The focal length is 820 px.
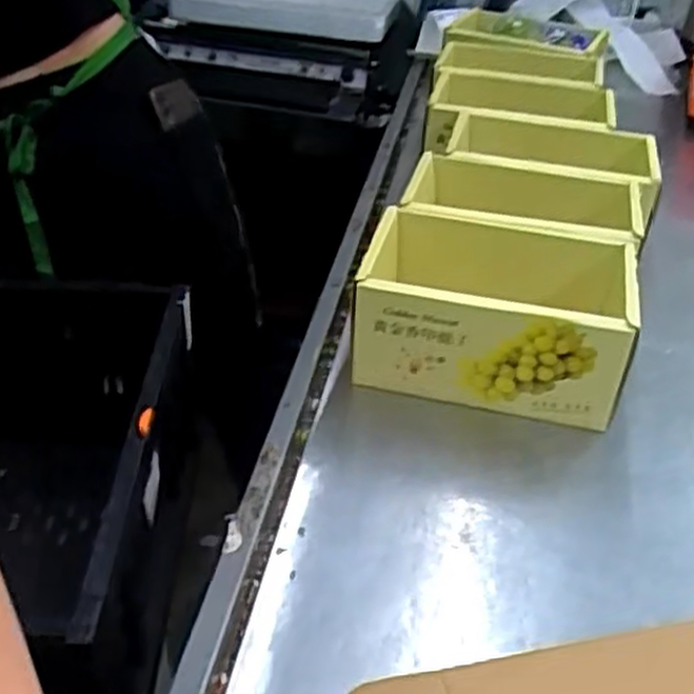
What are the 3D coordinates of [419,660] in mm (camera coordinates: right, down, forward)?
(46, 199, 517)

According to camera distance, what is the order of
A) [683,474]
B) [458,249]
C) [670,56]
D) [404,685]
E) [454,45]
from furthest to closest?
[670,56], [454,45], [458,249], [683,474], [404,685]

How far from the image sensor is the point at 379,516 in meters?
0.611

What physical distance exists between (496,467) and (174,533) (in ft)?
1.195

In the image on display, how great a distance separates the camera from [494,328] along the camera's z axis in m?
0.652

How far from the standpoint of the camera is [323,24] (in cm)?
161.7

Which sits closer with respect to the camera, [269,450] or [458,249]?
[269,450]

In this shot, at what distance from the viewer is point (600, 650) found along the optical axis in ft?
1.666

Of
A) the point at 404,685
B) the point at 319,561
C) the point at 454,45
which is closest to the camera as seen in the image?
the point at 404,685

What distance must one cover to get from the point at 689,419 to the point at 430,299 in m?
0.246

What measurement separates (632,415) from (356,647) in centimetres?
32.5

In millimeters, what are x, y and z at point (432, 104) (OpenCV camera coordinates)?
(101, -286, 967)

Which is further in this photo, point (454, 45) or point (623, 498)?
point (454, 45)

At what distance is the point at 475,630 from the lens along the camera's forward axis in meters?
0.538

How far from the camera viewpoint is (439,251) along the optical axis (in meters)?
0.792

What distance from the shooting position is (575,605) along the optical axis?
0.551 meters

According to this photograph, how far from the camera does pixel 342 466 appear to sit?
2.155ft

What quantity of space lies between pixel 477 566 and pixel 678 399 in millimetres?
264

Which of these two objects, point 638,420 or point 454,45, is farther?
point 454,45

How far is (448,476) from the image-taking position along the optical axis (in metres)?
0.651

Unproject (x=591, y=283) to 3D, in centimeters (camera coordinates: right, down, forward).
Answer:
(22.6, -5.8, 75.8)

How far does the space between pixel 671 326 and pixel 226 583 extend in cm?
49.6

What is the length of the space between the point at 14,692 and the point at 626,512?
0.454 meters
